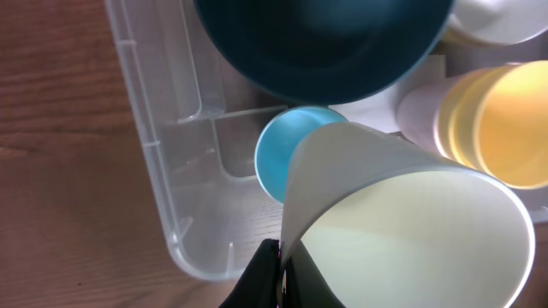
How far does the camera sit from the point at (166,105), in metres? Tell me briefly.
Estimated at 0.159 meters.
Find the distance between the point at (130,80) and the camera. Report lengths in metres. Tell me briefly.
0.137 meters, roughly.
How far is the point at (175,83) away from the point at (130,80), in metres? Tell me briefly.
About 0.037 meters apart.
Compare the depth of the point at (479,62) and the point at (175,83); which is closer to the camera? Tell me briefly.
It looks like the point at (175,83) is nearer.
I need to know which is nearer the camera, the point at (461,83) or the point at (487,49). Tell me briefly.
The point at (461,83), by the look of it.
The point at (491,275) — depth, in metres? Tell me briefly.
Approximately 0.104 meters.
